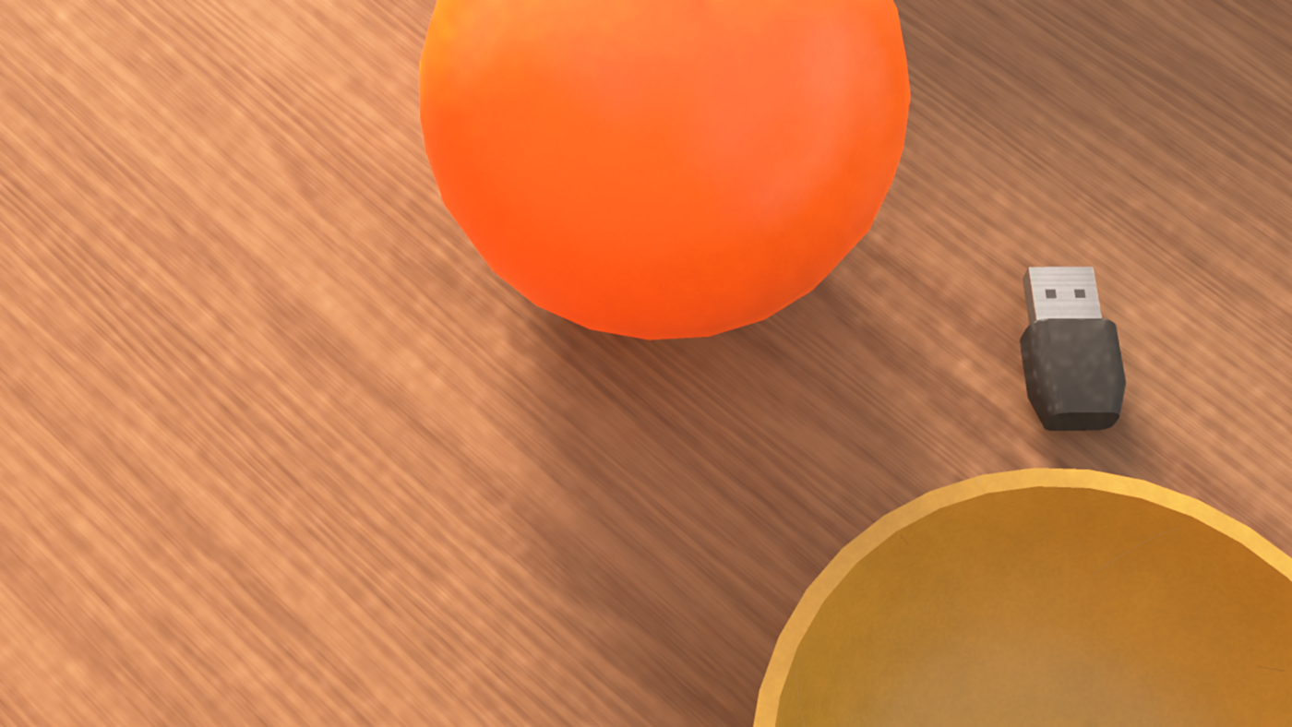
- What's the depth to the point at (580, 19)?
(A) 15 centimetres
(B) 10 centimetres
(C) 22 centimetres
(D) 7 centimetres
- C
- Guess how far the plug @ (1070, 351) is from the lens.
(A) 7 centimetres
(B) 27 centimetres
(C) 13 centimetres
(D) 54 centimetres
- B
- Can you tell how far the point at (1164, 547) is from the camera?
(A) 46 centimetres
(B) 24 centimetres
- B
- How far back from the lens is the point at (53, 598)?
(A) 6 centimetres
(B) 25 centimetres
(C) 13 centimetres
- B
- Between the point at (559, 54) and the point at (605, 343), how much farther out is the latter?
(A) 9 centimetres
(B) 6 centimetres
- B
